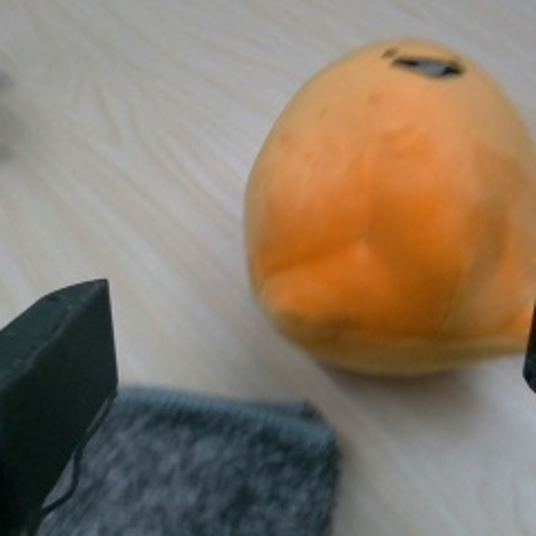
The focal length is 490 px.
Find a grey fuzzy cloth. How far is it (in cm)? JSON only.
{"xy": [202, 463], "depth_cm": 19.5}
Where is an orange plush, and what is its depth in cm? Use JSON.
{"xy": [398, 255], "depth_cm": 15.7}
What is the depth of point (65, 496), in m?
0.184
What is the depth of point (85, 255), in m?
0.273
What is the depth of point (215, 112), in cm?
33.1
